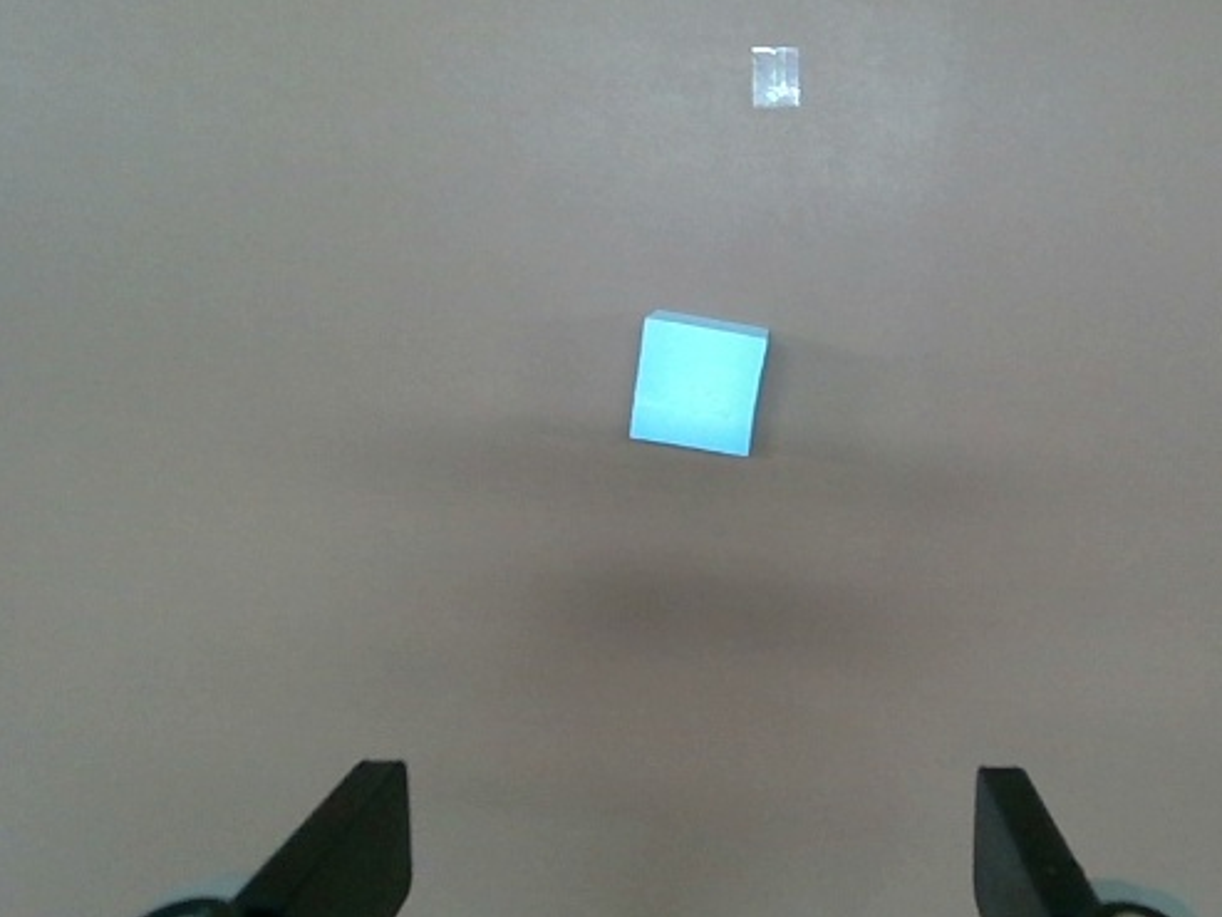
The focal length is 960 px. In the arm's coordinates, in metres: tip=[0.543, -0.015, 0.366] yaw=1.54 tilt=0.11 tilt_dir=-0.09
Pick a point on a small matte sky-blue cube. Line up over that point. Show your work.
Small matte sky-blue cube: pixel (695, 392)
Where the gripper would land: (739, 421)
Offset right in the image ≈ -0.021 m
Offset up in the image ≈ 0.014 m
Image right, in the arm's axes = (cos(yaw), sin(yaw)) = (cos(1.54), sin(1.54)) = (0.031, 1.000)
Image up, in the arm's axes = (-sin(yaw), cos(yaw)) = (-1.000, 0.031)
Move = offset right * image right + offset up * image up = -0.021 * (0.031, 1.000) + 0.014 * (-1.000, 0.031) = (-0.015, -0.021) m
Goal = tip + move = (0.543, -0.015) + (-0.015, -0.021) = (0.528, -0.036) m
Length of the move = sqrt((-0.015)^2 + (-0.021)^2) = 0.026 m
Already lined up (within 0.02 m)? 0.026 >= 0.02, so no
